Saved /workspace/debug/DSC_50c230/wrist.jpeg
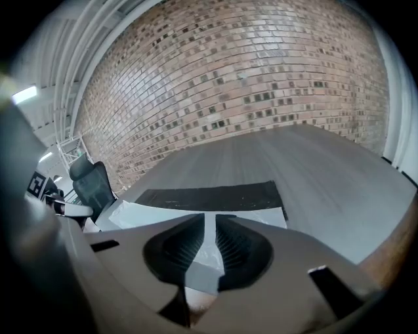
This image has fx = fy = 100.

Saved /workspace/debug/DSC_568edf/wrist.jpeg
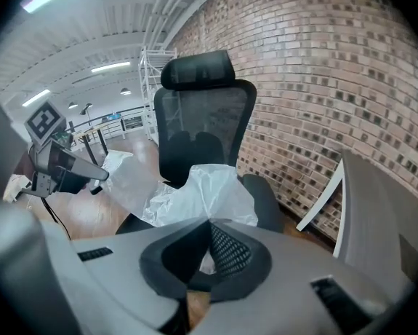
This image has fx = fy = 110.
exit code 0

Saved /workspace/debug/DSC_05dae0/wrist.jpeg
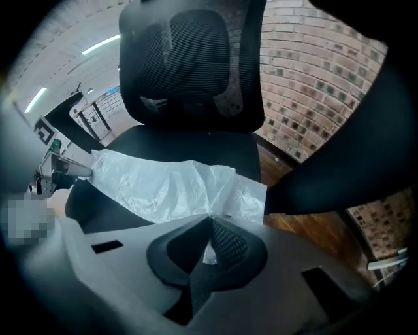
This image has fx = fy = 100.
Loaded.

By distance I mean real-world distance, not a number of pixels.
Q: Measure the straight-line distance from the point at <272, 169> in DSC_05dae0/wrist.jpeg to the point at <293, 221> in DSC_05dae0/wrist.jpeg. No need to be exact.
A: about 16 in
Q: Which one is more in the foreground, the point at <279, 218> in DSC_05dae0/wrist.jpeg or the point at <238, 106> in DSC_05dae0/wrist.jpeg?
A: the point at <238, 106> in DSC_05dae0/wrist.jpeg
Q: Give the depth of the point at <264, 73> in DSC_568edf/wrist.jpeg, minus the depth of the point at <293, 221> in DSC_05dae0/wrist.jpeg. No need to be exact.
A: 6 in
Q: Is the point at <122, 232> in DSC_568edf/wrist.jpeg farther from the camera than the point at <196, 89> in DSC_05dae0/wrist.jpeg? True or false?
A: true
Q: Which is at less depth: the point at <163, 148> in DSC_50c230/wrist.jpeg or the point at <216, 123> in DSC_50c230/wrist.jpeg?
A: the point at <216, 123> in DSC_50c230/wrist.jpeg
